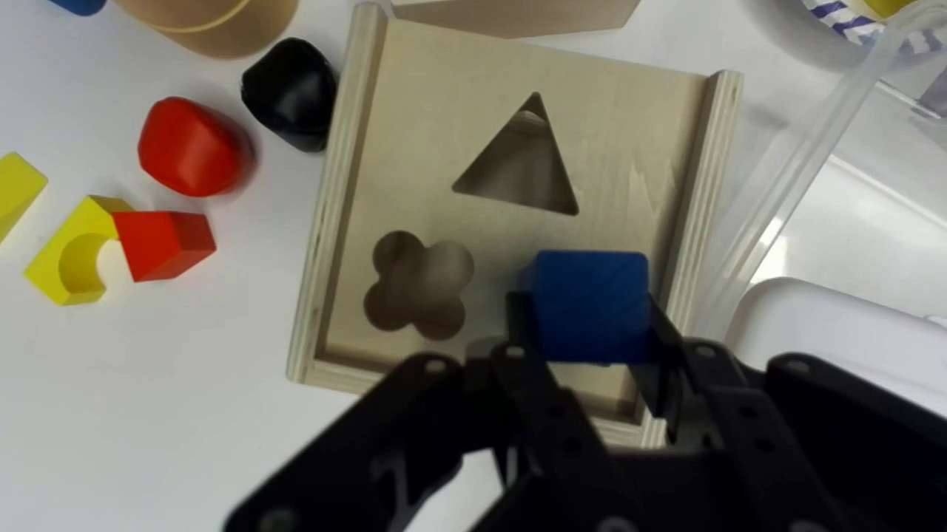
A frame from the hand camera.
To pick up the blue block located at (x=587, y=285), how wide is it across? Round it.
3 centimeters.
